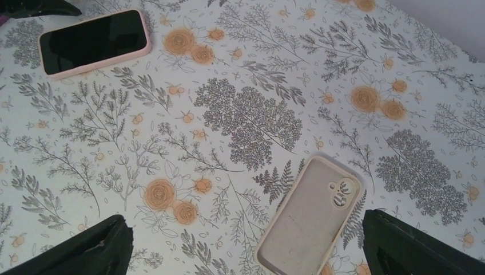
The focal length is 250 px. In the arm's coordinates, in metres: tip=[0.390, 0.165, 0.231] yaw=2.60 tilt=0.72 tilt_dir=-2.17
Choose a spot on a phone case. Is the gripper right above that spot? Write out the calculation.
Phone case: at (297, 243)
Going straight down, the gripper lands at: (242, 215)
Error right in the picture: about 0.066 m
Error up in the picture: about -0.033 m
Picture right, in the arm's axes = (cos(yaw), sin(yaw)) = (cos(2.60), sin(2.60)) = (-0.857, 0.516)
Picture up, in the arm's axes = (-sin(yaw), cos(yaw)) = (-0.516, -0.857)
Move = error right * picture right + error up * picture up = 0.066 * (-0.857, 0.516) + (-0.033) * (-0.516, -0.857) = (-0.040, 0.062) m
Goal = tip + move = (0.390, 0.165) + (-0.040, 0.062) = (0.350, 0.227) m
Length of the move = sqrt((-0.040)^2 + 0.062^2) = 0.074 m
Lined up (within 0.02 m)? 0.074 >= 0.02, so no
